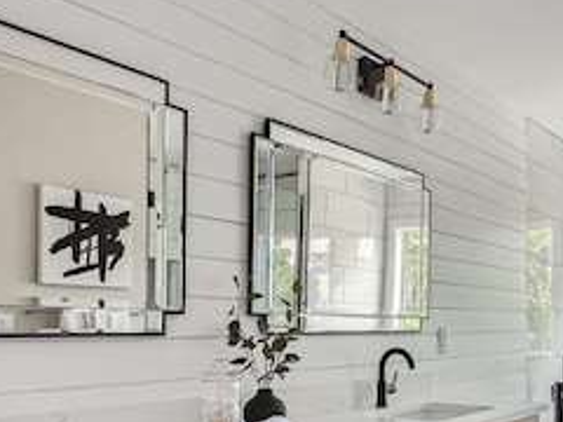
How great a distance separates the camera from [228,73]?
2264mm

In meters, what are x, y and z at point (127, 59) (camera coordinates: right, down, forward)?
(-0.40, -0.40, 2.01)

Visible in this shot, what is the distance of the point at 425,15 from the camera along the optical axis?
107 inches

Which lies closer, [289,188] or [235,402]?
[235,402]

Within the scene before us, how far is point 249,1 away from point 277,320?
1.09m

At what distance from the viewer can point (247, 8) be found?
2367 mm

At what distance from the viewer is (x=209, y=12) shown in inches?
88.5

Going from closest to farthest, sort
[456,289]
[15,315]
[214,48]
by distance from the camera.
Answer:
[15,315] → [214,48] → [456,289]

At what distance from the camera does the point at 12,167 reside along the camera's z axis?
174 centimetres

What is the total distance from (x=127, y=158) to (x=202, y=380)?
2.15 ft

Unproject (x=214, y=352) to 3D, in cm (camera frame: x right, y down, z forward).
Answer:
(-20, 46, 205)

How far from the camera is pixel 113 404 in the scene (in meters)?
1.78

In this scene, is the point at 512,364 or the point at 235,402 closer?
the point at 235,402

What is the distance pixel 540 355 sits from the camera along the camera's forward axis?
3.78 metres

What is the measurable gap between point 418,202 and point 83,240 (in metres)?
1.64

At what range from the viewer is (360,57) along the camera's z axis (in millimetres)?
2750

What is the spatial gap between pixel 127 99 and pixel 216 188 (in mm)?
365

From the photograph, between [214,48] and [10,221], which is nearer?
[10,221]

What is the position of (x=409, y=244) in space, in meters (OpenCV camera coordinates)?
(0.60, 0.16, 2.89)

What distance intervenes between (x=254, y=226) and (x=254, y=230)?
0.02 meters

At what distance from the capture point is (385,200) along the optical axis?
2.83m

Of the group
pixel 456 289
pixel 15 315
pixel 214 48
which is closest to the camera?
pixel 15 315

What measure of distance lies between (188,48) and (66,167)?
22.7 inches
